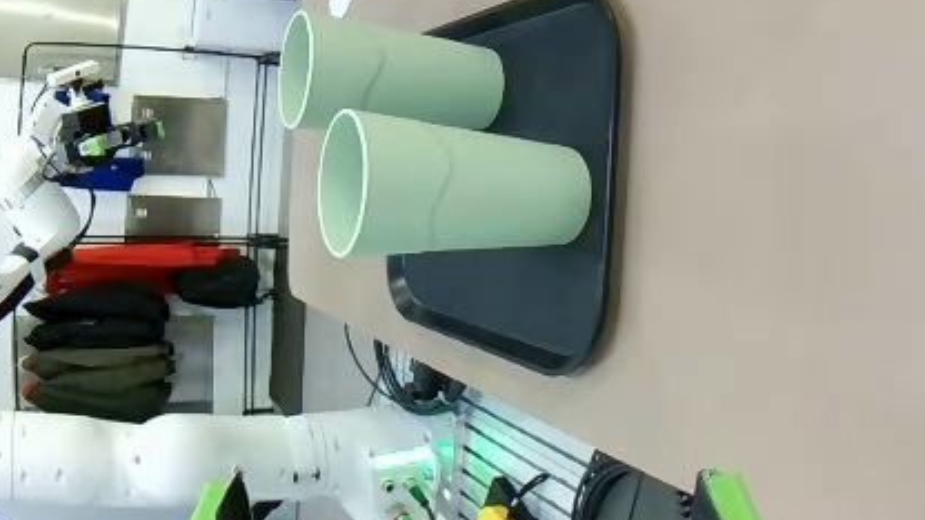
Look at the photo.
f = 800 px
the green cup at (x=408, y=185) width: 0.070 metres
